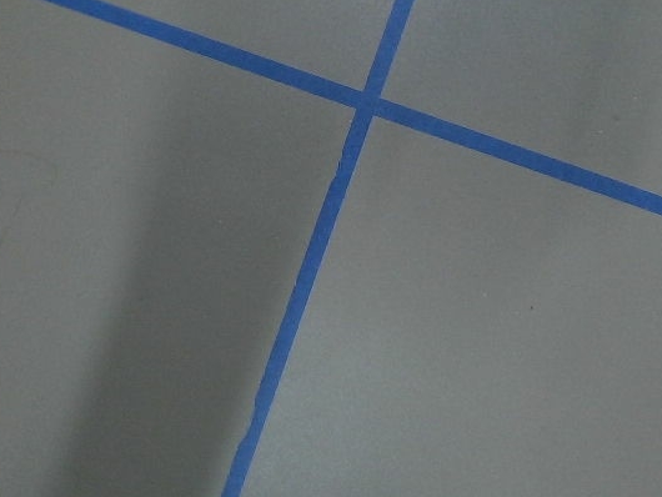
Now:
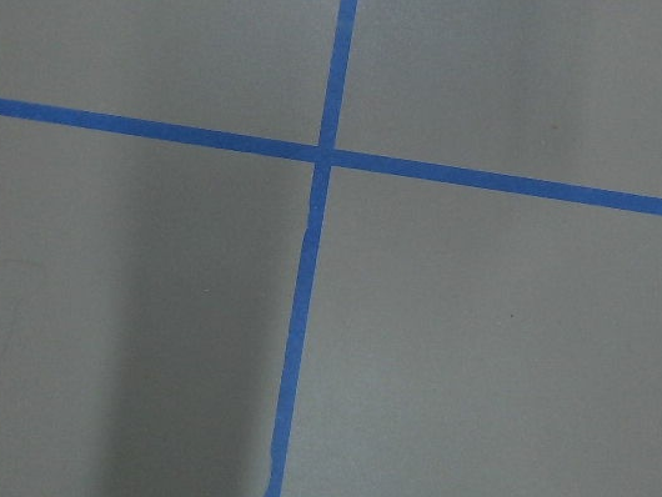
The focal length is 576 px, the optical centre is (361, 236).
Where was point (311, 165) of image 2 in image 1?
[352, 111]
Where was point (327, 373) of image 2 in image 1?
[328, 331]
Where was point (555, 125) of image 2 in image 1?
[617, 116]
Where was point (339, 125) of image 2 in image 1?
[389, 74]
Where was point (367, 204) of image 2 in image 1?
[403, 162]
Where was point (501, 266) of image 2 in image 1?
[531, 254]
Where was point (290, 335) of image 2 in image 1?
[297, 284]
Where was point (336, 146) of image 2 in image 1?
[382, 96]
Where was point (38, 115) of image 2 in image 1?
[77, 5]
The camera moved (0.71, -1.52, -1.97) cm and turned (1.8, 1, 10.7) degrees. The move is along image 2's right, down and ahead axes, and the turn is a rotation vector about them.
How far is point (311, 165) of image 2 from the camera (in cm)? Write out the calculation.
Match in image 1: (352, 111)
Lens distortion: small
Corrected for the turn = (352, 111) rotated by (-1.8, -1, -10.7) degrees = (321, 134)
Shift in y = 134 - 165 = -31 px
Pixels from centre = 134 - 236 = -102 px
Depth = (focal length * move down - pixels from centre * move ahead) / shift = (576 * (-1.52) - (-102) * (-1.97)) / (-31) = (-875.52 - 200.94) / (-31) = -1076.46 / (-31) = 34.7 cm
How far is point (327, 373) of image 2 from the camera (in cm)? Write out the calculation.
Match in image 1: (328, 331)
Lens distortion: small
Corrected for the turn = (328, 331) rotated by (-1.8, -1, -10.7) degrees = (338, 355)
Shift in y = 355 - 373 = -18 px
Pixels from centre = 355 - 236 = 119 px
Depth = (focal length * move down - pixels from centre * move ahead) / shift = (576 * (-1.52) - 119 * (-1.97)) / (-18) = (-875.52 - (-234.43)) / (-18) = -641.09 / (-18) = 35.6 cm
